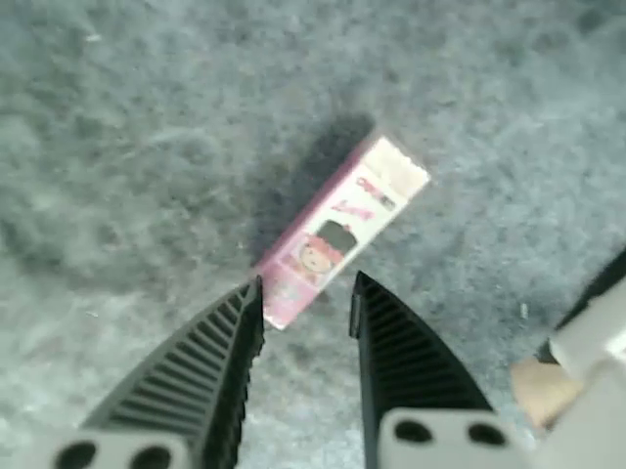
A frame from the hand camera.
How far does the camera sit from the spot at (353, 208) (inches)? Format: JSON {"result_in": 4}
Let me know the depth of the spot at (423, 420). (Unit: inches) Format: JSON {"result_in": 3}
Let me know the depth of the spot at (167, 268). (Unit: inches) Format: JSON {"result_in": 5}
